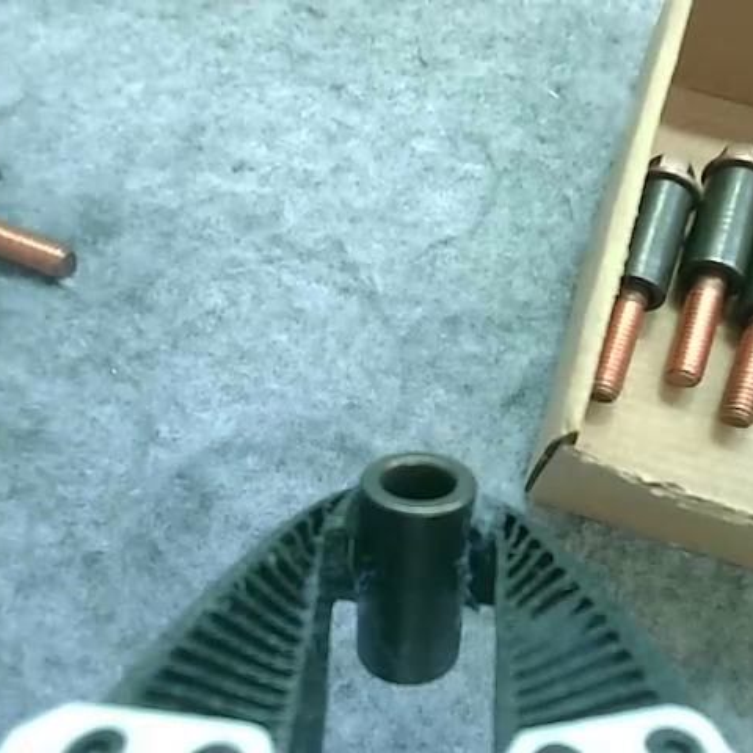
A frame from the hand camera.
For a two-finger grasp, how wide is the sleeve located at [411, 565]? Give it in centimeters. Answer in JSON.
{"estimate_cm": 1.9}
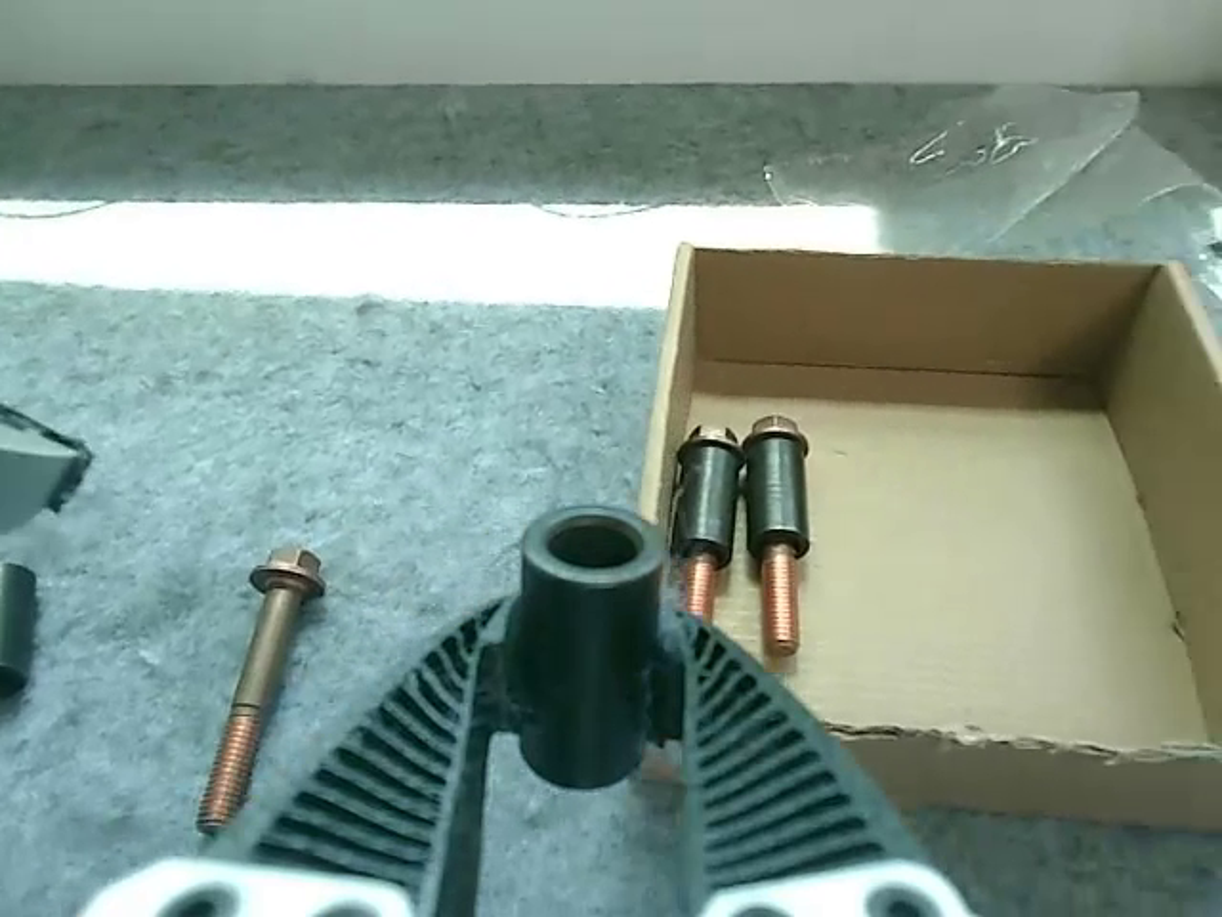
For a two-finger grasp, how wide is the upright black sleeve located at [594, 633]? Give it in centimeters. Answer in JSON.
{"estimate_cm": 1.9}
